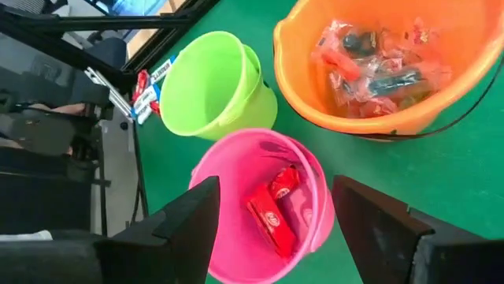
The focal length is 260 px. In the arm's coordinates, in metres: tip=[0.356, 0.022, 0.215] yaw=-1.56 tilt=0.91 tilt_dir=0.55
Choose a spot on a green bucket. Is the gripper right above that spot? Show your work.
Green bucket: pixel (213, 83)
Going straight down, the gripper lands at: (377, 223)
Gap right in the picture: about -0.195 m
Gap up in the picture: about 0.215 m
Picture right, in the arm's axes = (cos(yaw), sin(yaw)) = (cos(-1.56), sin(-1.56)) = (0.011, -1.000)
Picture up, in the arm's axes = (-sin(yaw), cos(yaw)) = (1.000, 0.011)
Move = gap right * picture right + gap up * picture up = -0.195 * (0.011, -1.000) + 0.215 * (1.000, 0.011) = (0.213, 0.197) m
New position = tip + move = (0.356, 0.022) + (0.213, 0.197) = (0.569, 0.219) m
Distance to move = sqrt(0.213^2 + 0.197^2) = 0.290 m
Lined up (within 0.02 m)? 0.290 >= 0.02, so no
